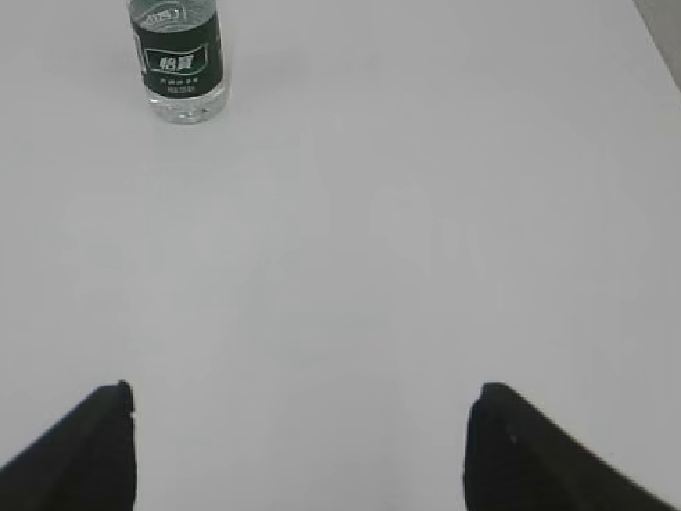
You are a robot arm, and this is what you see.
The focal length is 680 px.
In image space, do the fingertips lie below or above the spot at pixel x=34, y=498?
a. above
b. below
a

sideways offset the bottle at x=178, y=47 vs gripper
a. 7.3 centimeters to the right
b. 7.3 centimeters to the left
b

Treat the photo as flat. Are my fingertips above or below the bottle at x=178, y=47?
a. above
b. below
b

